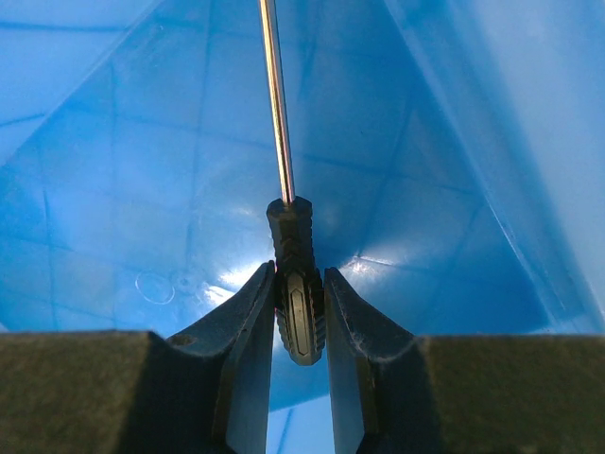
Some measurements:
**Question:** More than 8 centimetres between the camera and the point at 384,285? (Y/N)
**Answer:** Y.

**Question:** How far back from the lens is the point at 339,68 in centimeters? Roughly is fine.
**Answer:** 12 centimetres.

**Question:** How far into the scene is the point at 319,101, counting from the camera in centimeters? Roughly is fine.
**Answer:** 13 centimetres.

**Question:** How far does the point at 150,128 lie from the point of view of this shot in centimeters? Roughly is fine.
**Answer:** 15 centimetres.

